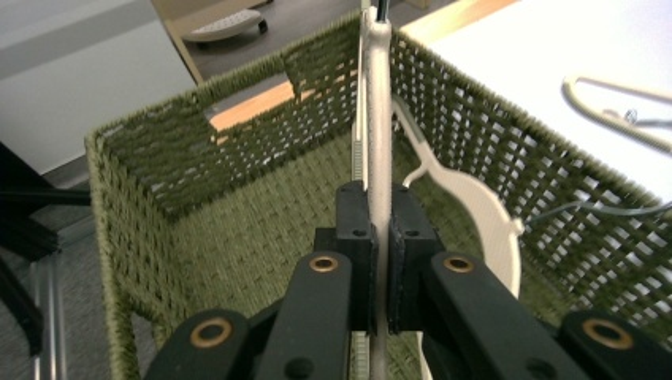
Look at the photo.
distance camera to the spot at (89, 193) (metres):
1.12
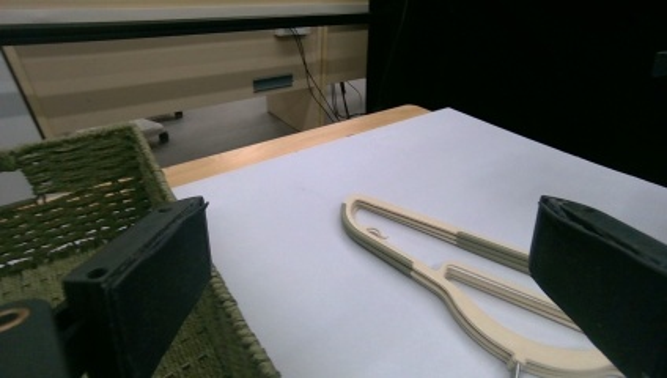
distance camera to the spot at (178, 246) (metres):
0.08
